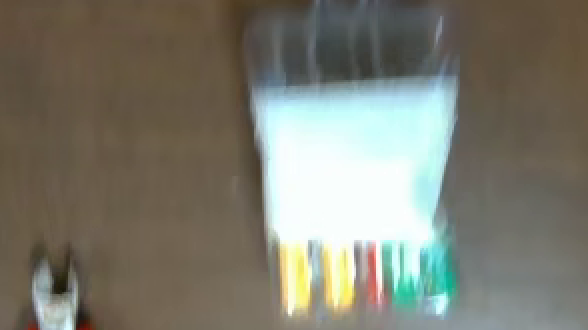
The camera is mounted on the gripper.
Q1. What's the camera depth reading for point column 295, row 71?
A1. 21 cm

Q2. For this image, determine the depth of point column 371, row 171.
A2. 21 cm

Q3. What depth would a depth sensor at the camera report for point column 73, row 293?
A3. 25 cm

Q4. For my depth test, please say which of point column 375, row 127 and point column 215, row 159 is the farther object.
A4. point column 215, row 159

